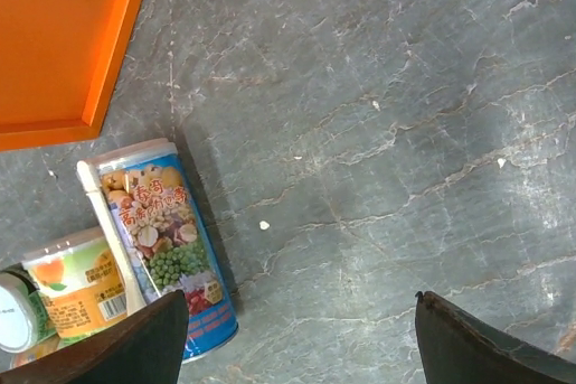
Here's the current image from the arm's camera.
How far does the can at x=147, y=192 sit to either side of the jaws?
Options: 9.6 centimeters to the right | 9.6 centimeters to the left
9.6 centimeters to the left
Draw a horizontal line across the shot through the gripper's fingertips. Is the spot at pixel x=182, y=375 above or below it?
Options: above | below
below
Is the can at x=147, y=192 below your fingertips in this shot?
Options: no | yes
no
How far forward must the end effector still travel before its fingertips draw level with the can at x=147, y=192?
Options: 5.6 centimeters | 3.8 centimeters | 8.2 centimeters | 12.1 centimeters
12.1 centimeters
